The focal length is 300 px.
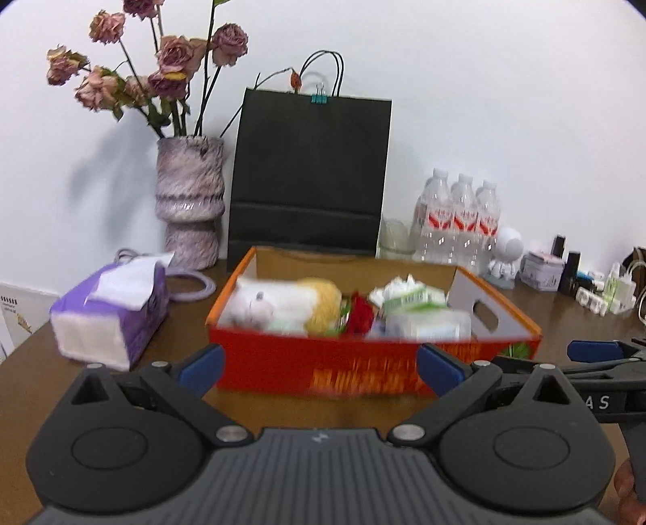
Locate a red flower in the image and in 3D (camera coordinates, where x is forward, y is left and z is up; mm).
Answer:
(359, 315), at (305, -39, -45)

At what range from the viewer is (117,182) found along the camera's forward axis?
21.74 inches

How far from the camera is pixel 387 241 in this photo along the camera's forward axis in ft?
1.953

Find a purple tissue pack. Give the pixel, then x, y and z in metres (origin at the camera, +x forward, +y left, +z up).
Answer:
(108, 311), at (0.226, 0.195, -0.036)

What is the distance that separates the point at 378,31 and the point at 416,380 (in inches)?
25.25

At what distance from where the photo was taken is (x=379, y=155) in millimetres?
460

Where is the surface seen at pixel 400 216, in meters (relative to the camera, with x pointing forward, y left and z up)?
(0.621, -0.168, 0.117)

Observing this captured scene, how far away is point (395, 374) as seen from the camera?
0.810ft

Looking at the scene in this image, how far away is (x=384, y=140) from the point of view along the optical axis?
1.479 feet

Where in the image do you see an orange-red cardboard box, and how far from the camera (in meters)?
[363, 368], 0.242 meters

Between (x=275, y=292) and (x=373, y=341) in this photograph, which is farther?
(x=275, y=292)

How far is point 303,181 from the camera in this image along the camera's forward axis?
1.576ft

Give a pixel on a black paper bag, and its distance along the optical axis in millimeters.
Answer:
[311, 173], 477 millimeters

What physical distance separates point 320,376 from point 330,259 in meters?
0.227

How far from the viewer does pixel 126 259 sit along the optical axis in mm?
512

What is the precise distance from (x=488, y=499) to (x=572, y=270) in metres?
0.821

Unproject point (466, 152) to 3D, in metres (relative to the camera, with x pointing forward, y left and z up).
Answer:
(0.573, -0.320, 0.262)

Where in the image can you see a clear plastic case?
(427,325)

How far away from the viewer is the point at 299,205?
49.1cm

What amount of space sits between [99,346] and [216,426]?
0.262 meters

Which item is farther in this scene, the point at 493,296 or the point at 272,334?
the point at 493,296
